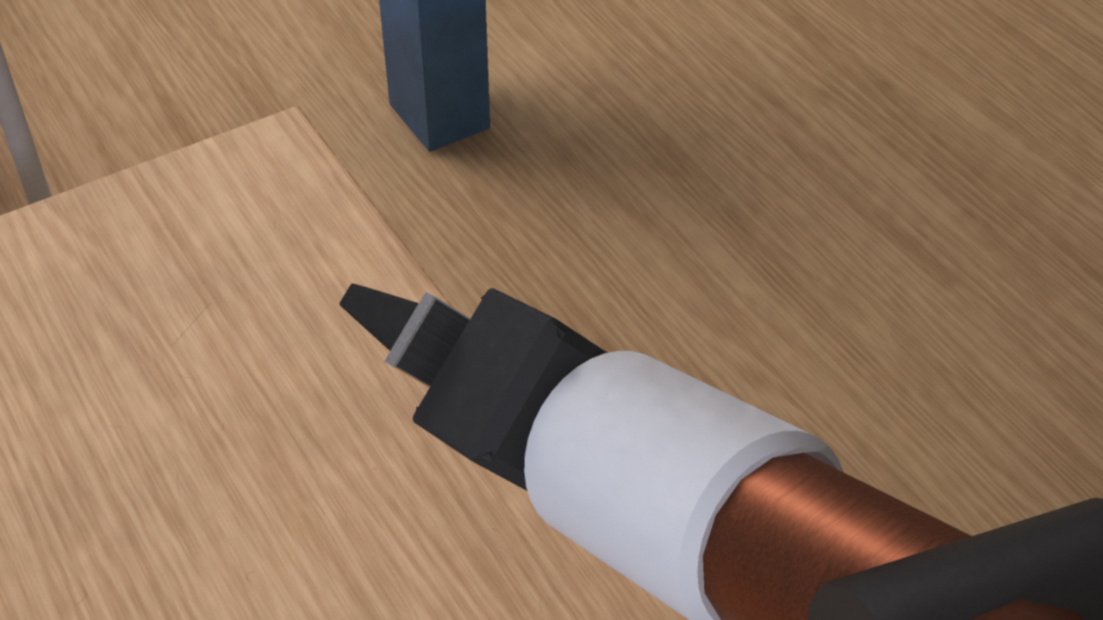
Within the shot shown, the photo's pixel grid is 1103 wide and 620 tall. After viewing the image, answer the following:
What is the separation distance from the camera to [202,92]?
2089 mm

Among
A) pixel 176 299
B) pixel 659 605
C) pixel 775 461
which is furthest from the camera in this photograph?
pixel 176 299

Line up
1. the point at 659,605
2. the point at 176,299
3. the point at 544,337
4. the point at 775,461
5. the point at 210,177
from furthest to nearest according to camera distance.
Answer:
the point at 210,177 → the point at 176,299 → the point at 659,605 → the point at 544,337 → the point at 775,461

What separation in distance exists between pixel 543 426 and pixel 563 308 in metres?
1.433

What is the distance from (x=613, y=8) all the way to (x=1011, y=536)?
1.985 m

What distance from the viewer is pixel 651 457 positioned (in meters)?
0.356

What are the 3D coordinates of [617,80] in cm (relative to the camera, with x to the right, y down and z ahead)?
(9.2, -32.0, 210.8)

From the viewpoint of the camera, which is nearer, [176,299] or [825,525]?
[825,525]

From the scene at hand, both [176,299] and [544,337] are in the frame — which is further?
[176,299]

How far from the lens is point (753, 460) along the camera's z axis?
1.127 ft

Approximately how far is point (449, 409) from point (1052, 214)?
1.672 metres

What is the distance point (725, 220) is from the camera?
1.921 meters

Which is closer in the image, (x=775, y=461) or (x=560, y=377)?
(x=775, y=461)

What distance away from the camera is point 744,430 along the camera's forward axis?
351mm

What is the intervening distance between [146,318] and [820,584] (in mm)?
542

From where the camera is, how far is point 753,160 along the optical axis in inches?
78.65

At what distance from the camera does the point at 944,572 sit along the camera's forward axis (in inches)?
11.34

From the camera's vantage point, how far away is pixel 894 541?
0.311 m

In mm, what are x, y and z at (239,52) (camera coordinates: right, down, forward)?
(-442, -365, 2148)

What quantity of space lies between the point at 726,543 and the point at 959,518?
4.432 ft

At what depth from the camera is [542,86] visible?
209.9 cm

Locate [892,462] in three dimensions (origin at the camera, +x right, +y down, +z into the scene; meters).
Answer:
(0.375, 0.168, 1.666)

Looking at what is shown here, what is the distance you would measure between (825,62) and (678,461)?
186.2cm
